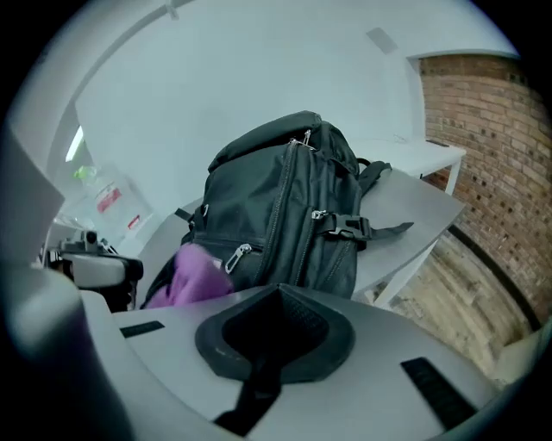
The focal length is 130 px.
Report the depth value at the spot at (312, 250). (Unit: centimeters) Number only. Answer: 14.5
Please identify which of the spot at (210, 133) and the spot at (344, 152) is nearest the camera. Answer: spot at (344, 152)
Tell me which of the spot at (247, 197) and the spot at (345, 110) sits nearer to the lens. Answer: spot at (247, 197)
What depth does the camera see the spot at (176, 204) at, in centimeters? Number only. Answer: 78.8
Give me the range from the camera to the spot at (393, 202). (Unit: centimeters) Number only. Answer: 23.1
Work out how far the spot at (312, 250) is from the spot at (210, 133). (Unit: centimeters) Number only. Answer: 84.2
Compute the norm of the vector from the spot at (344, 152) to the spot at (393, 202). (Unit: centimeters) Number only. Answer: 15.6
